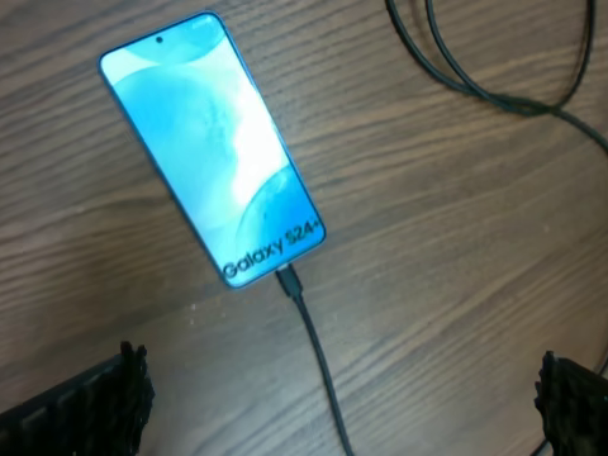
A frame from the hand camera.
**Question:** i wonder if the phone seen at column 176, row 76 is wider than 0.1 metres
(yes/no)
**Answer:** No.

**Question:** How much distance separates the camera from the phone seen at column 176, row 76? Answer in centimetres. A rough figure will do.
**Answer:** ~24 centimetres.

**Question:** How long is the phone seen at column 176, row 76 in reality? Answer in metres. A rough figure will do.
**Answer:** ~0.16 metres.

